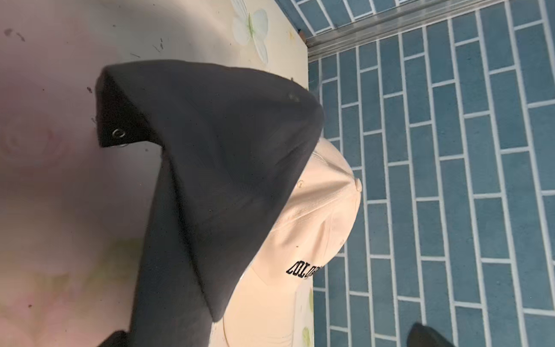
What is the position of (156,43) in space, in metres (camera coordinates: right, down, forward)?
(-0.103, -0.103, 0.240)

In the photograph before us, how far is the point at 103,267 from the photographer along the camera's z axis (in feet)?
0.61

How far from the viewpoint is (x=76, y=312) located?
0.17m

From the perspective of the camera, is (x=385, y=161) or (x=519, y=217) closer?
(x=519, y=217)

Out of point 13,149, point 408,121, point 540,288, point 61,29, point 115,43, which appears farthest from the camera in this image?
point 408,121

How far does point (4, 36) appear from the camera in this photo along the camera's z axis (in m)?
0.15

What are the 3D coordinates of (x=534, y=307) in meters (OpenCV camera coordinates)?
(0.359, 0.174, 0.411)

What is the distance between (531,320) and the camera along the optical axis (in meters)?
0.41

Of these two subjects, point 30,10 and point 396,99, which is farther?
point 396,99

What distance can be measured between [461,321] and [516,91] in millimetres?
344

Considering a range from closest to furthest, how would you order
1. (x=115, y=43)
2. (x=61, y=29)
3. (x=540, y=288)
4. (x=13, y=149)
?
(x=13, y=149) → (x=61, y=29) → (x=115, y=43) → (x=540, y=288)

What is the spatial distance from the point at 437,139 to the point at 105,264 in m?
0.51

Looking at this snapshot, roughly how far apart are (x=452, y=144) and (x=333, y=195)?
0.975 ft

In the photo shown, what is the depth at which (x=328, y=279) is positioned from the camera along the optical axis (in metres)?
0.56

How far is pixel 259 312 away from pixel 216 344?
0.07 metres

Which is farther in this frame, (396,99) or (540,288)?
(396,99)

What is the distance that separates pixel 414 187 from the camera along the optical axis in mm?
507

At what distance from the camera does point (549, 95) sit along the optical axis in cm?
43.7

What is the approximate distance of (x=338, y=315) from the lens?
538 mm

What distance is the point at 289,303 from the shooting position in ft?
1.24

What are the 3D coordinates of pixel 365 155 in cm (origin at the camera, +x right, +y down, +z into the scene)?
(16.9, -3.1, 55.6)

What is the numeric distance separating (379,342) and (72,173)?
519mm

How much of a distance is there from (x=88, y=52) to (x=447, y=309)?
1.806 ft
